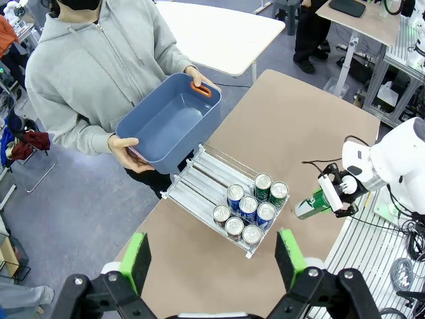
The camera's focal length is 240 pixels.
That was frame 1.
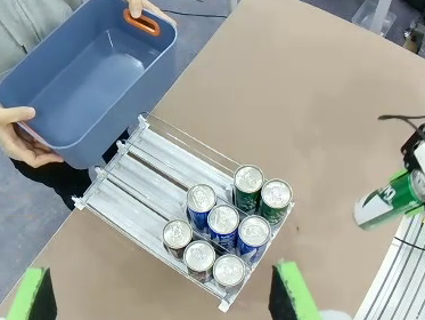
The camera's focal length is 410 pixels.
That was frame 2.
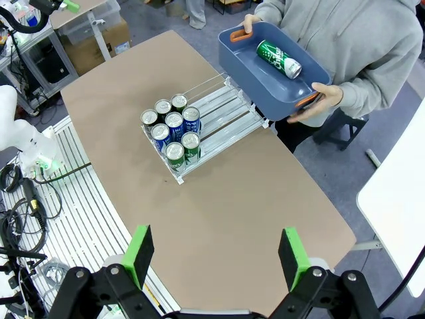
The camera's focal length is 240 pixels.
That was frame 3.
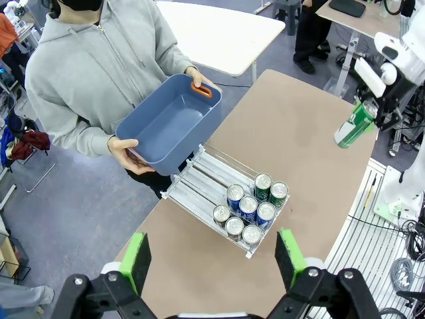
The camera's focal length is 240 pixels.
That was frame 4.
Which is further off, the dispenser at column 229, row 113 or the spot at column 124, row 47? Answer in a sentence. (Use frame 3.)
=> Looking at the dispenser at column 229, row 113 and the spot at column 124, row 47, the one further back is the spot at column 124, row 47.
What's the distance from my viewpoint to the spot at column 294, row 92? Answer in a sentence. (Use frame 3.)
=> Relative to the camera, the spot at column 294, row 92 sits at a depth of 665 millimeters.
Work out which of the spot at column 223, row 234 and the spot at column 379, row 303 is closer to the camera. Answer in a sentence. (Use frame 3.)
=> Looking at the spot at column 223, row 234 and the spot at column 379, row 303, what sits nearer the lens is the spot at column 223, row 234.
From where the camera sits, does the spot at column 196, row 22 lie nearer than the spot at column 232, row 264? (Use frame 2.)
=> No
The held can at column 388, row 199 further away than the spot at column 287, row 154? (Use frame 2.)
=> No
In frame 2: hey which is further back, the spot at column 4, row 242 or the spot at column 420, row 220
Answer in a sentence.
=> Between the spot at column 420, row 220 and the spot at column 4, row 242, the one that lies farther from the camera is the spot at column 4, row 242.
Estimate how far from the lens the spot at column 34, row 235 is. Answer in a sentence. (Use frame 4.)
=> Relative to the camera, the spot at column 34, row 235 sits at a depth of 1779 millimeters.
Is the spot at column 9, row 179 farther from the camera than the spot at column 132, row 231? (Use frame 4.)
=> Yes
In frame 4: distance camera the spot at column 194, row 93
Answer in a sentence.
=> Looking through the camera, the spot at column 194, row 93 is about 746 millimeters away.
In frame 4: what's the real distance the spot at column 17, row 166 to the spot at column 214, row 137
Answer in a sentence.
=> The spot at column 17, row 166 and the spot at column 214, row 137 sit about 2753 millimeters from each other.
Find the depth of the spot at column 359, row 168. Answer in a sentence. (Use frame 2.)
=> The depth at the spot at column 359, row 168 is 848 millimeters.
